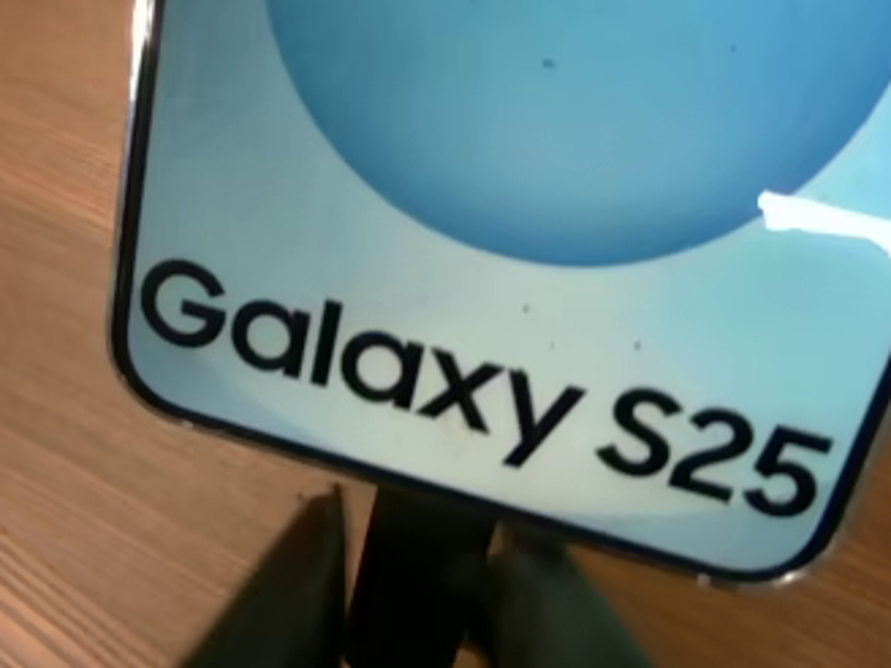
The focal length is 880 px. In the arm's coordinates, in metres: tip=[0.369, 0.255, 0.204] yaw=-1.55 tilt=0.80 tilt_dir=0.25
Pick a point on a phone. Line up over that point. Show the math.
Phone: at (598, 17)
Going straight down, the gripper lands at: (420, 538)
Offset right in the picture: about 0.023 m
Offset up in the picture: about 0.040 m
Picture right, in the arm's axes = (cos(yaw), sin(yaw)) = (cos(-1.55), sin(-1.55)) = (0.021, -1.000)
Picture up, in the arm's axes = (-sin(yaw), cos(yaw)) = (1.000, 0.021)
Move = offset right * picture right + offset up * picture up = 0.023 * (0.021, -1.000) + 0.040 * (1.000, 0.021) = (0.040, -0.022) m
Target = tip + move = (0.369, 0.255) + (0.040, -0.022) = (0.409, 0.233) m
Length of the move = sqrt(0.040^2 + (-0.022)^2) = 0.046 m
Lined up already (within 0.02 m)? 0.046 >= 0.02, so no
